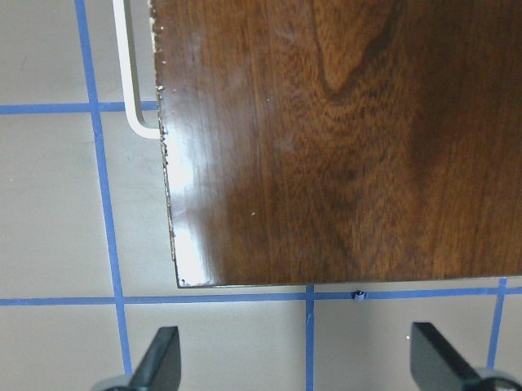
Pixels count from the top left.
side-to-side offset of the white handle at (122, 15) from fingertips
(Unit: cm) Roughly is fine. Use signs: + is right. -12
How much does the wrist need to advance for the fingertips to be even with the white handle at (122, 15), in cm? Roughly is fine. 14
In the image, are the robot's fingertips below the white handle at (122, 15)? yes
